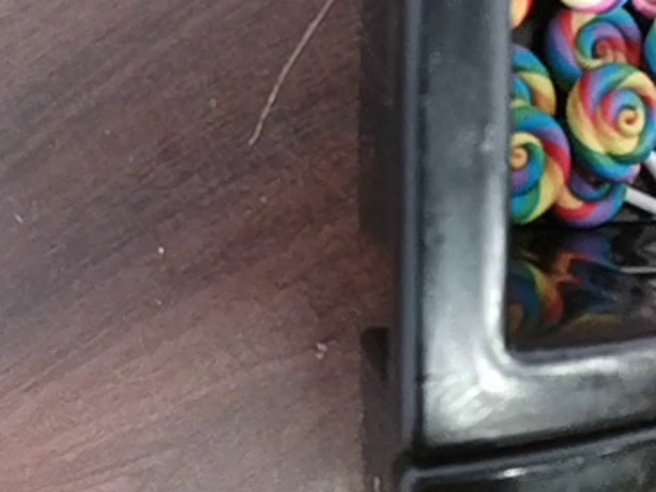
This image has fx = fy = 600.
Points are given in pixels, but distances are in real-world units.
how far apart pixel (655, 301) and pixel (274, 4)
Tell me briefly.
117 mm or so.

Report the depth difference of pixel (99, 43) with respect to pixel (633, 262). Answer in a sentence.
Pixel (99, 43) is farther by 56 mm.

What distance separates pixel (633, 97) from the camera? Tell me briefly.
Somewhere near 113 mm.

